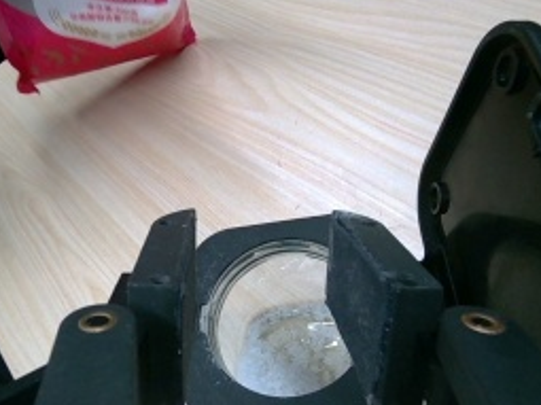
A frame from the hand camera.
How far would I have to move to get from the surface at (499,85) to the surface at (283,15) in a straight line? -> 30.9 cm
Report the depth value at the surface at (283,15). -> 39.0 cm
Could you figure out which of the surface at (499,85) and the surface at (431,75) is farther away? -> The surface at (431,75)
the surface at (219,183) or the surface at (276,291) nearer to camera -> The surface at (276,291)
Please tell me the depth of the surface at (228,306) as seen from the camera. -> 17.9 cm
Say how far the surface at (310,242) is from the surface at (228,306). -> 4.1 cm
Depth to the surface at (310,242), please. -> 17.4 cm
